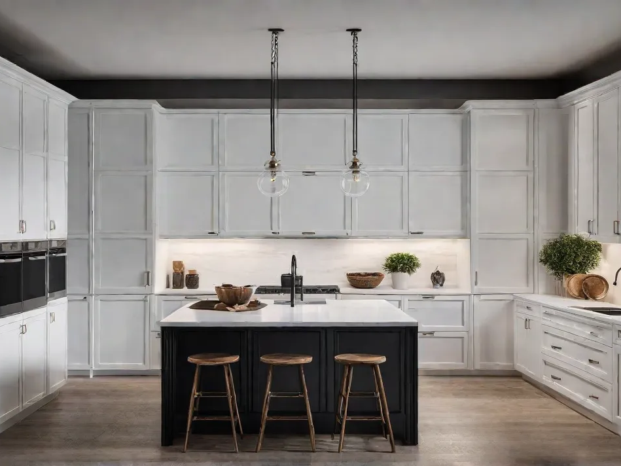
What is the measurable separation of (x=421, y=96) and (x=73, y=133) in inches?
141

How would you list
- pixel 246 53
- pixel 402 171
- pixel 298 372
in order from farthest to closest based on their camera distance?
pixel 402 171 > pixel 246 53 > pixel 298 372

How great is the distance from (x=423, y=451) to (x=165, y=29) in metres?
3.61

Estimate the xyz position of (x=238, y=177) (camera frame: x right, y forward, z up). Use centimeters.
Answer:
(-75, 573, 58)

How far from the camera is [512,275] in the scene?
5.61m

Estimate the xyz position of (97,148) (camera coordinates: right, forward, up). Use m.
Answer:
(-2.15, 5.53, 0.85)

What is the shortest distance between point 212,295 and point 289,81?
236 cm

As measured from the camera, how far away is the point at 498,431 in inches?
159

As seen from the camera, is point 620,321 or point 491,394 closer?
point 620,321

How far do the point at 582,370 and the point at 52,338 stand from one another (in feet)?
14.2

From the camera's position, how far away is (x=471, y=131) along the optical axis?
5.62m

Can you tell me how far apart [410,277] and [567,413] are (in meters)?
2.18

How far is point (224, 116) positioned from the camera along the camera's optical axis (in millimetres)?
5713

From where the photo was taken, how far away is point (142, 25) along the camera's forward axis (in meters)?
4.20

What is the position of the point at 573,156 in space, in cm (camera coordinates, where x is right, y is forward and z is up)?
(255, 539, 74)

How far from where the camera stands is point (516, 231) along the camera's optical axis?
5608 mm

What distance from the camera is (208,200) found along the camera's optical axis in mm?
5730

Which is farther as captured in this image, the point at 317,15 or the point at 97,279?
the point at 97,279

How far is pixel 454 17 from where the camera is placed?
4076 mm

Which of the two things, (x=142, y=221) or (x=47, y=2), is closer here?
(x=47, y=2)

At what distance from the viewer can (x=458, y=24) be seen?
13.8ft

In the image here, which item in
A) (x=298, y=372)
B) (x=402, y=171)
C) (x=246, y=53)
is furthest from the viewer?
(x=402, y=171)

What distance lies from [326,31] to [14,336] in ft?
10.9
